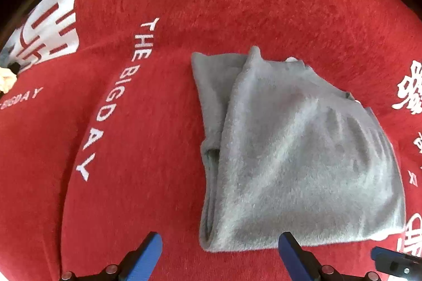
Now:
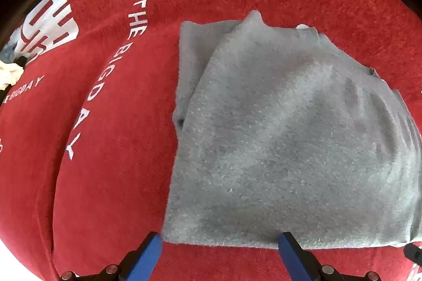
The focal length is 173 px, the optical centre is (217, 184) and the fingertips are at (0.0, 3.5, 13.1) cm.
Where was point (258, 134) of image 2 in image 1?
[271, 161]
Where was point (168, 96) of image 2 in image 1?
[190, 123]
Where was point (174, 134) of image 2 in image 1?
[200, 159]
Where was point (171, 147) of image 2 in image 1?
[199, 170]
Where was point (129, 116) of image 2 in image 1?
[153, 141]
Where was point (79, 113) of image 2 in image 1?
[89, 133]
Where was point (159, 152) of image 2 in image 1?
[188, 174]
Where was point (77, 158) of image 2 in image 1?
[94, 179]
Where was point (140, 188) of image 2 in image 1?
[172, 206]
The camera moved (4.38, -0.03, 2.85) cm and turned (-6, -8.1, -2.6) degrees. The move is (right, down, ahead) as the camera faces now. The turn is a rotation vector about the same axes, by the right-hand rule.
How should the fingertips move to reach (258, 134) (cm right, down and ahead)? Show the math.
In image 1: (271, 161)
Lens distortion: small
With the camera's turn undone = (271, 161) rotated by (6, 8.1, 2.6) degrees = (302, 144)
Shift in x = 302 - 258 = 44 px
Pixels from centre = 302 - 217 = 85 px
Depth = (focal length × move right - pixels from centre × move ahead) / shift = (173 × 4.38 - 85 × 2.85) / 44 = (757.74 - 242.25) / 44 = 515.49 / 44 = 11.7 cm
Right of the camera ≈ 2.9 cm
Down from the camera ≈ -3.6 cm
Offset = (right, down, depth) - fingertips = (2.9, -3.6, 11.7) - (0.0, 3.5, 13.1) = (2.9, -7.1, -1.4) cm
Would the fingertips close on that exact spot? no
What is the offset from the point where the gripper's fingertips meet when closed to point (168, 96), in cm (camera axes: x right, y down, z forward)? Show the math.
In image 1: (190, 123)
Lens distortion: too large to triangulate
Depth by eye ≈ 14.7 cm
Right of the camera ≈ -4.7 cm
Down from the camera ≈ -8.6 cm
Offset = (right, down, depth) - fingertips = (-4.7, -8.6, 14.7) - (0.0, 3.5, 13.1) = (-4.7, -12.1, 1.6) cm
Would the fingertips close on that exact spot? no
